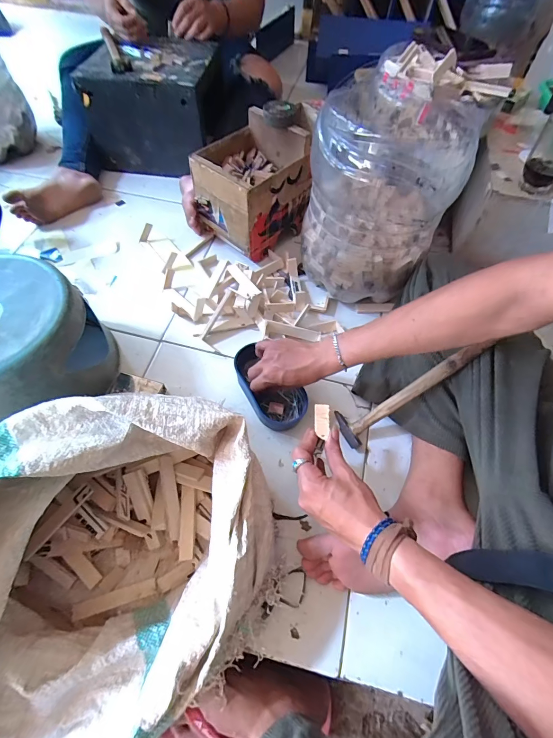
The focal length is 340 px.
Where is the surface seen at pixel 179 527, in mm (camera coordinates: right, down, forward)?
(-131, 213, 460)

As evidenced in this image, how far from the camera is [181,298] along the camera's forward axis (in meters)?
0.674

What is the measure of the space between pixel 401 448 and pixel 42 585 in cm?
53.7

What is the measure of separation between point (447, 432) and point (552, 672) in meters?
0.296

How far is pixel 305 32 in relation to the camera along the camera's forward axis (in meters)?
1.281

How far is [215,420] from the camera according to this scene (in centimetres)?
38.5

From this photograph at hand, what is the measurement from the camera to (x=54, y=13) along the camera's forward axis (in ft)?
4.136

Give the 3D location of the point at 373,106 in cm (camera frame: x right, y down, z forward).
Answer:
(16.8, -45.3, 59.2)

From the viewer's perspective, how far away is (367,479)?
0.532 m

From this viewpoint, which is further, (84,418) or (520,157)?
(520,157)

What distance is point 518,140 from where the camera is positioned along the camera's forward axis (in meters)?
0.660

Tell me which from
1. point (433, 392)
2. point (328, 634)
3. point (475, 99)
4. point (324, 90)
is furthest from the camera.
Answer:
point (324, 90)

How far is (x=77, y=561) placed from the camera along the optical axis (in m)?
0.441

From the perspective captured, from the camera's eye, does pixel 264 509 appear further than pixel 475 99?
No

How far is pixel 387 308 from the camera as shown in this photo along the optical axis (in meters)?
0.684

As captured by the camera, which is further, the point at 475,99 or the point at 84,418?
the point at 475,99

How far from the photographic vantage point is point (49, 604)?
0.441 metres

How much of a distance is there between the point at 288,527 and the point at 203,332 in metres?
0.356

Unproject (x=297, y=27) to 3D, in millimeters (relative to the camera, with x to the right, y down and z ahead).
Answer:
(75, -1245, 1249)

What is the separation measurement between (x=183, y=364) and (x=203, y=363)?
0.116 feet

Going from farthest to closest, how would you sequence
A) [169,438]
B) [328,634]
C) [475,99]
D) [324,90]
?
[324,90], [475,99], [328,634], [169,438]

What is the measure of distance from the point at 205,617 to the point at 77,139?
0.980 m

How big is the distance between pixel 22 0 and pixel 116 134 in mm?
1166
